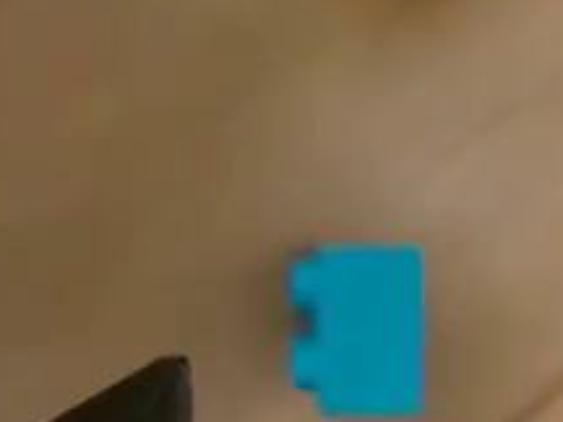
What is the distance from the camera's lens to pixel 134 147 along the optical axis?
186mm

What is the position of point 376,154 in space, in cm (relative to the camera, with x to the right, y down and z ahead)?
(2.2, -1.2, 18.8)

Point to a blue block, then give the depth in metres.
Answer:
(360, 326), 0.156 metres

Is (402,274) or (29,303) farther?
(29,303)

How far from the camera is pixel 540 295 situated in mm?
190

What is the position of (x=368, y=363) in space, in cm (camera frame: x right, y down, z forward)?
(1.7, 2.9, 15.6)

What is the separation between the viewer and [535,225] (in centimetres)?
19.0

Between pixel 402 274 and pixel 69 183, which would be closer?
pixel 402 274

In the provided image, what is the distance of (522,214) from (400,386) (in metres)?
0.057

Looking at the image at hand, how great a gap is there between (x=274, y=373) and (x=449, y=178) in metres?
0.059

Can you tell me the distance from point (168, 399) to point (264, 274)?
9.4cm

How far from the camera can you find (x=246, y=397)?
18.8cm

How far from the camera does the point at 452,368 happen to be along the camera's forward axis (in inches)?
7.47

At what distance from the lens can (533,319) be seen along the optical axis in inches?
7.49

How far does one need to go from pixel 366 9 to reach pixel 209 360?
0.279ft

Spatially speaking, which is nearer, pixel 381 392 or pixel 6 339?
pixel 381 392

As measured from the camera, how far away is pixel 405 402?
0.156m

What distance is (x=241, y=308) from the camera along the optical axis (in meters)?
0.188
